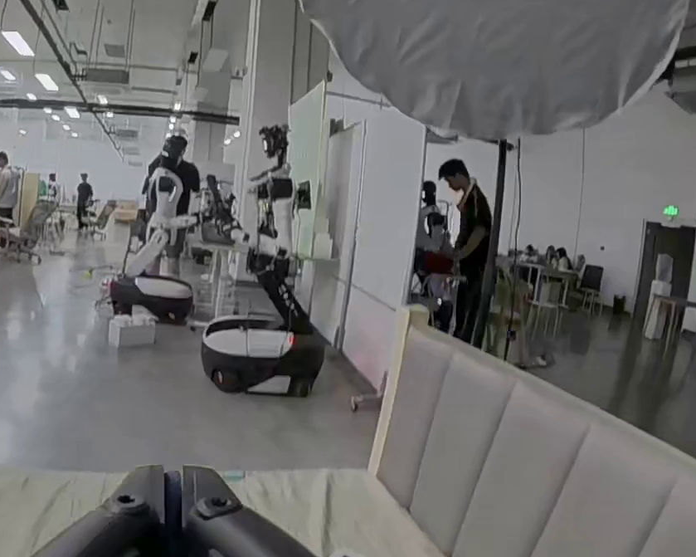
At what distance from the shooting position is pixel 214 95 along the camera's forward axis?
21.774 ft

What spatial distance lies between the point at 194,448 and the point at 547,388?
1.69 m

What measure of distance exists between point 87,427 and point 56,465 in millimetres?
376

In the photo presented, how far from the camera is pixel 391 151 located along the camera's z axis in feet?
9.70

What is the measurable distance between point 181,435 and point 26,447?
2.399 feet

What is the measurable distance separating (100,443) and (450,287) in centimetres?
308.0

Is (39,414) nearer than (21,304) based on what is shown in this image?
Yes

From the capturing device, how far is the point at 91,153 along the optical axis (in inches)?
236.04

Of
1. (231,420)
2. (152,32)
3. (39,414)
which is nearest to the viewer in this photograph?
(39,414)

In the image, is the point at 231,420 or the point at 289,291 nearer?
the point at 231,420

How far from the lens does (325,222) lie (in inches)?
153.25

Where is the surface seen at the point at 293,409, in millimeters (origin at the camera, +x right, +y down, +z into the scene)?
(-280, 729, 2575)

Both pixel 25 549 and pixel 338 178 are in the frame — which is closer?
pixel 25 549

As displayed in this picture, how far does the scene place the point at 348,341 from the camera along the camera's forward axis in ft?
11.44

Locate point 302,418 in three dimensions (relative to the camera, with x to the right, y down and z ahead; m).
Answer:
(-0.219, 0.753, 2.488)

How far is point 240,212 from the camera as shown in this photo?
258.1 cm

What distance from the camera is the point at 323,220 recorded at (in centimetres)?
388.5

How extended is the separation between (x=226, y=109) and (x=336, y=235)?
12.741 ft

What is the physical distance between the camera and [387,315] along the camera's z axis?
2870 millimetres

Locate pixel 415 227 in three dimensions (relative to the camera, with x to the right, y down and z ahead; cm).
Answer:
(37.6, -27.5, 261.5)

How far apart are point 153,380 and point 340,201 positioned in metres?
2.08

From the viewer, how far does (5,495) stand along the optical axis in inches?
24.88

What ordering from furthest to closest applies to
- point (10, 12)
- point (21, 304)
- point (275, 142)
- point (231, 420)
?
point (10, 12) → point (21, 304) → point (275, 142) → point (231, 420)
